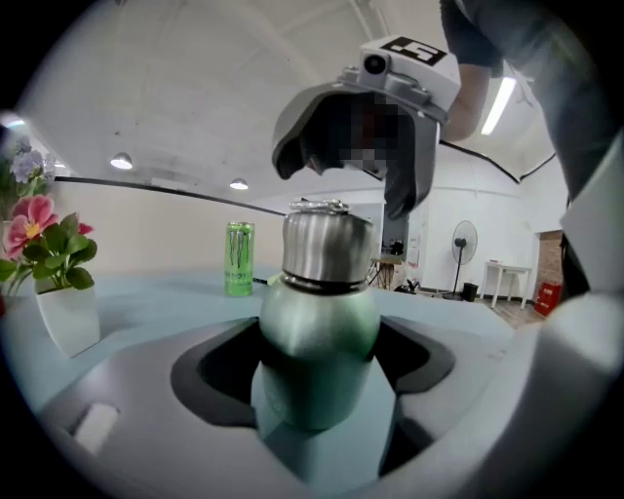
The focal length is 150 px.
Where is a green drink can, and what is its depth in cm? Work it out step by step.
Location: (240, 256)
Edges: (225, 258), (253, 259)
Size in pixels = sqrt((253 - 225)^2 + (259 - 258)^2) = 28 px
Real size ≈ 5.1 cm
Distance from the camera = focal length * real size / size in pixels = 150 * 5.1 / 28 = 27.3 cm
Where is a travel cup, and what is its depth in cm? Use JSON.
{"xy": [317, 335], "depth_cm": 7.1}
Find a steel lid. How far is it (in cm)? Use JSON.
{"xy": [327, 248], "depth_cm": 7.5}
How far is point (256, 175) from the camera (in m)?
4.88
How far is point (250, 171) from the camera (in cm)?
476.9
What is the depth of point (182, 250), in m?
0.39
